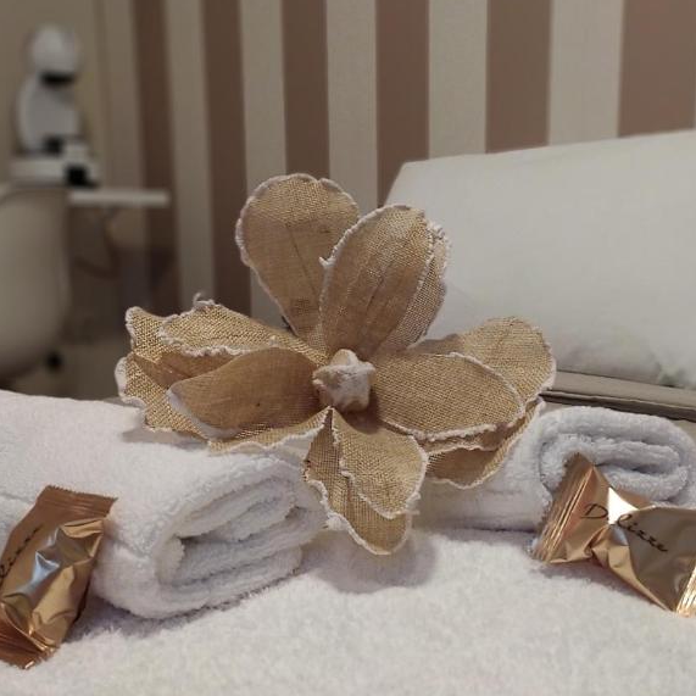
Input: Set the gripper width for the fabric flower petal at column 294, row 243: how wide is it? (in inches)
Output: About 1.7 inches.
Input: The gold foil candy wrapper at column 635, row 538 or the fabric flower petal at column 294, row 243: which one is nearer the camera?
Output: The gold foil candy wrapper.
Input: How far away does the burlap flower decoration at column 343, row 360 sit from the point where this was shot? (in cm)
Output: About 44.3 centimetres.
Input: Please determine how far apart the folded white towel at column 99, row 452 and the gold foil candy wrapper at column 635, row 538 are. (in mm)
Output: About 205 millimetres.
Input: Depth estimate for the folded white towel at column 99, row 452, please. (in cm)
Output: About 43.4 centimetres.
